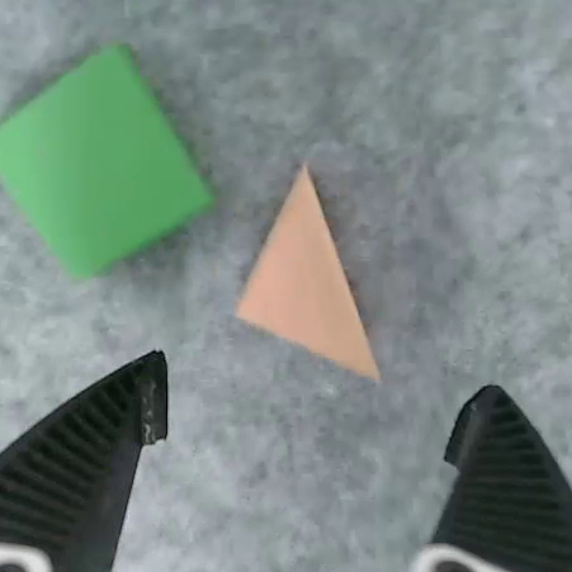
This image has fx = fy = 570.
The breadth of the green square is about 3.6 centimetres.
